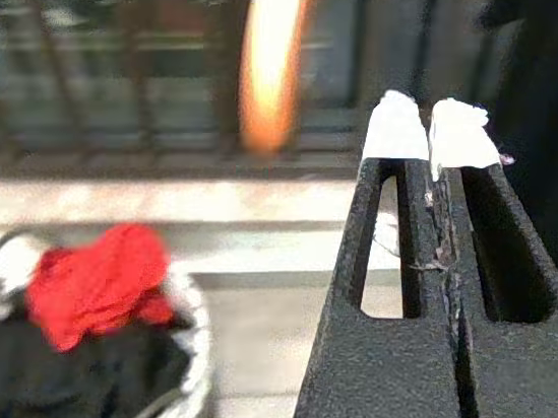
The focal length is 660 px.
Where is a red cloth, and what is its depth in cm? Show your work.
Position in the image: (93, 289)
Edge pixels: (28, 305), (167, 267)
Apparent size = √((167 - 28)² + (305 - 267)²) = 144 px
True size ≈ 21.4 cm
Distance = focal length · true size / apparent size = 660 · 21.4 / 144 = 98.1 cm
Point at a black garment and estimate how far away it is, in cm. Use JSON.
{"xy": [61, 398], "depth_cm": 94.5}
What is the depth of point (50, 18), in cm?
106.1
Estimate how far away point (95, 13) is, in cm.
105.6
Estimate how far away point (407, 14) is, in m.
1.06
